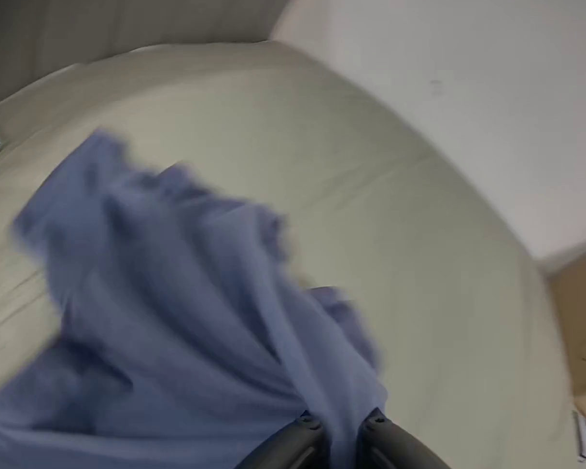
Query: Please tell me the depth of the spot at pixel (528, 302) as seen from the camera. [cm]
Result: 56.7 cm
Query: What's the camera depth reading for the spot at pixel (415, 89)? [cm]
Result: 78.7 cm
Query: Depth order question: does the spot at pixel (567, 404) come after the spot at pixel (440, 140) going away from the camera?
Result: no
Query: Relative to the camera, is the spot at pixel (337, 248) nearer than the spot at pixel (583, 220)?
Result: yes
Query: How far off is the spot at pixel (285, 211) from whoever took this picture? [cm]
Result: 32.9 cm
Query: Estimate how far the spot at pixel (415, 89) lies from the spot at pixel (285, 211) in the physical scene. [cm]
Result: 76.7 cm
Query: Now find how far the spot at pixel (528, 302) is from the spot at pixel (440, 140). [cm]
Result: 60.5 cm
